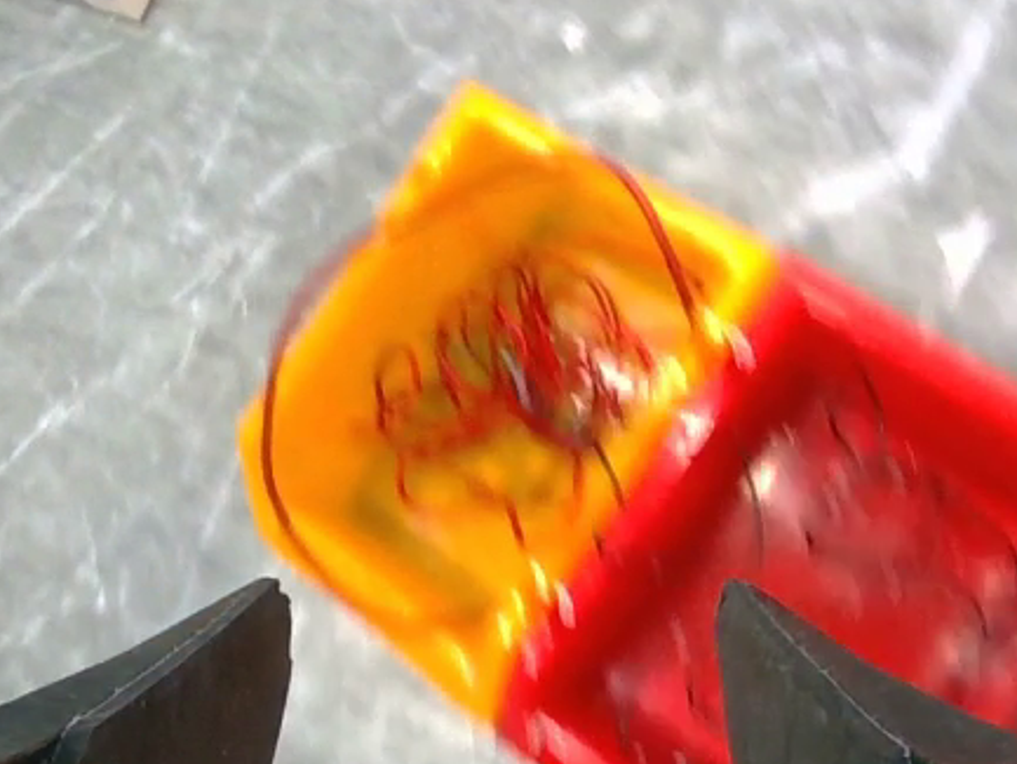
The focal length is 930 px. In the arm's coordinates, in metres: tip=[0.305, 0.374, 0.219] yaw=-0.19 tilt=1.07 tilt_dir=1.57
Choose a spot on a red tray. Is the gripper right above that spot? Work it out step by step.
Red tray: pixel (926, 506)
Going straight down, the gripper lands at: (696, 624)
Offset right in the picture ≈ 0.079 m
Offset up in the picture ≈ 0.040 m
Picture right, in the arm's axes = (cos(yaw), sin(yaw)) = (cos(-0.19), sin(-0.19)) = (0.982, -0.189)
Picture up, in the arm's axes = (-sin(yaw), cos(yaw)) = (0.189, 0.982)
Move = offset right × picture right + offset up × picture up = 0.079 × (0.982, -0.189) + 0.040 × (0.189, 0.982) = (0.085, 0.024) m
Goal = tip + move = (0.305, 0.374) + (0.085, 0.024) = (0.390, 0.398) m
Length of the move = √(0.085² + 0.024²) = 0.088 m
Lined up (within 0.02 m)? 0.088 ≥ 0.02, so no
